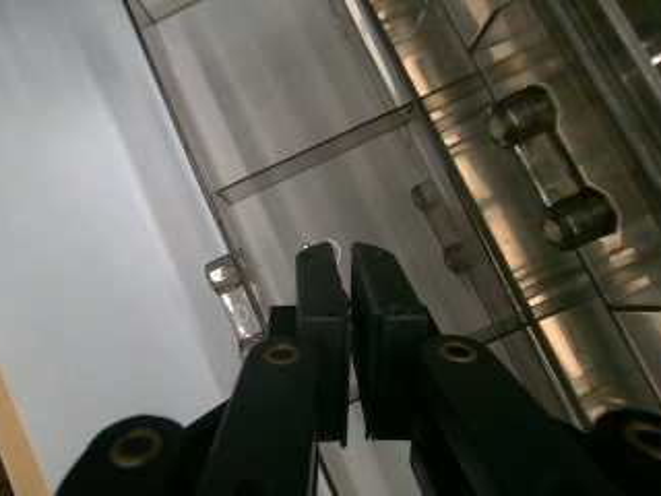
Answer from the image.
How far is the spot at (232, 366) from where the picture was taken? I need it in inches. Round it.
7 inches.

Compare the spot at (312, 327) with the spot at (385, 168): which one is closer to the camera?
The spot at (312, 327).

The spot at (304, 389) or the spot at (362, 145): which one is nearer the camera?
The spot at (304, 389).

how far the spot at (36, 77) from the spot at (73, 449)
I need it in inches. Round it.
6 inches.

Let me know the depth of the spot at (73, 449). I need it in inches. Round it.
7 inches.

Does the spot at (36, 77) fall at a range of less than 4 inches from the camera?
No.

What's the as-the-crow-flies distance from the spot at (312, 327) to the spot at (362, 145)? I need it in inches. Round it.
5 inches.

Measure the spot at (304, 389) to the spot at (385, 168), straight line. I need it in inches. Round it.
5 inches.

